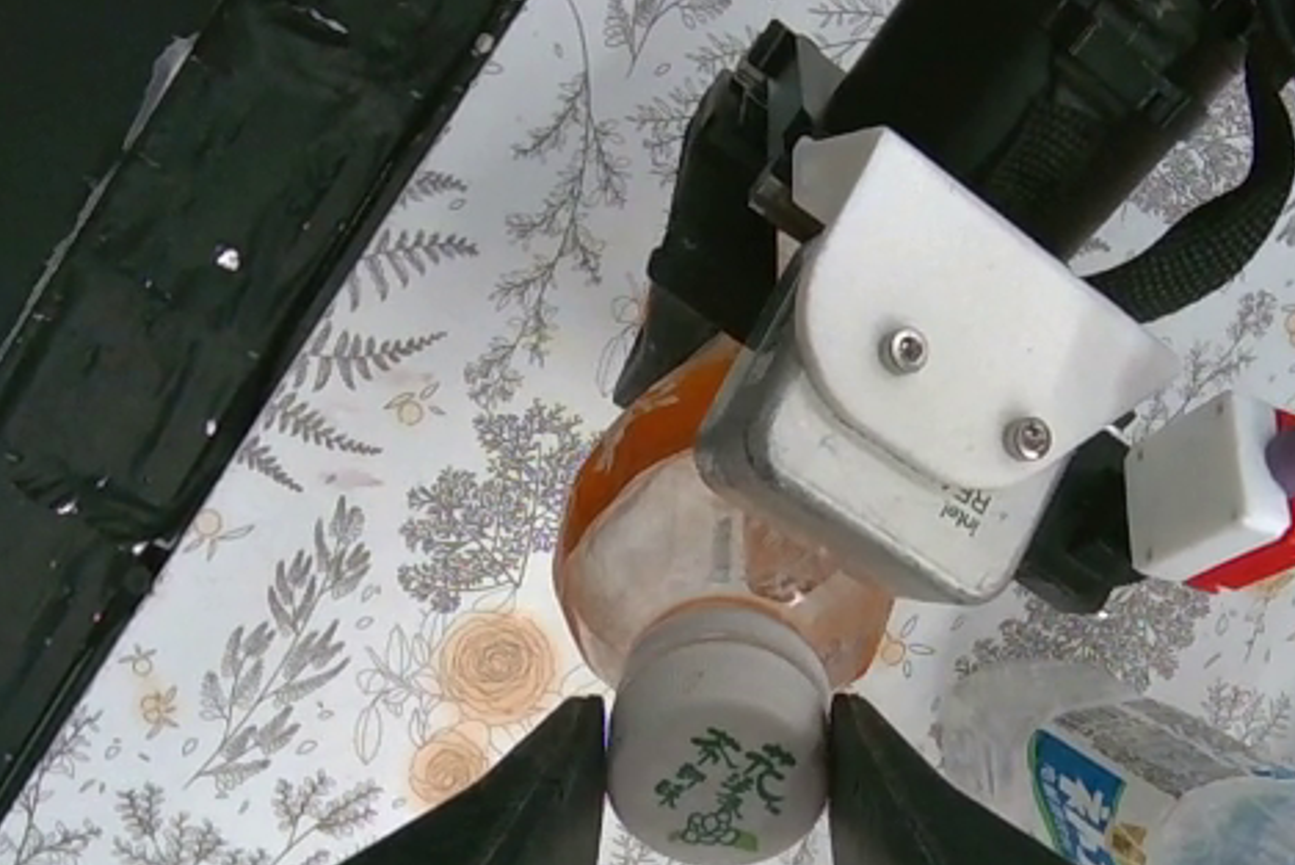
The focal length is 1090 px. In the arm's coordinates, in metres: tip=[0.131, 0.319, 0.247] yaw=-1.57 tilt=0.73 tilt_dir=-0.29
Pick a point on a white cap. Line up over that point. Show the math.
White cap: at (719, 708)
Spot straight below the gripper: (714, 720)
Error right in the image ≈ -0.003 m
Error up in the image ≈ 0.007 m
Image right, in the arm's axes = (cos(yaw), sin(yaw)) = (cos(-1.57), sin(-1.57)) = (0.001, -1.000)
Image up, in the arm's axes = (-sin(yaw), cos(yaw)) = (1.000, 0.001)
Move = error right * image right + error up * image up = -0.003 * (0.001, -1.000) + 0.007 * (1.000, 0.001) = (0.007, 0.003) m
New position = tip + move = (0.131, 0.319) + (0.007, 0.003) = (0.138, 0.322) m
Distance to move = sqrt(0.007^2 + 0.003^2) = 0.008 m
Lined up to begin with (within 0.02 m)? 0.008 < 0.02, so yes
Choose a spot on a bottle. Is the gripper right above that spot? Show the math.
Bottle: at (719, 623)
Spot straight below the gripper: (714, 720)
Error right in the image ≈ 0.000 m
Error up in the image ≈ 0.015 m
Image right, in the arm's axes = (cos(yaw), sin(yaw)) = (cos(-1.57), sin(-1.57)) = (0.001, -1.000)
Image up, in the arm's axes = (-sin(yaw), cos(yaw)) = (1.000, 0.001)
Move = error right * image right + error up * image up = 0.000 * (0.001, -1.000) + 0.015 * (1.000, 0.001) = (0.015, 0.000) m
New position = tip + move = (0.131, 0.319) + (0.015, 0.000) = (0.146, 0.319) m
Distance to move = sqrt(0.015^2 + 0.000^2) = 0.015 m
Lined up (within 0.02 m)? 0.015 < 0.02, so yes
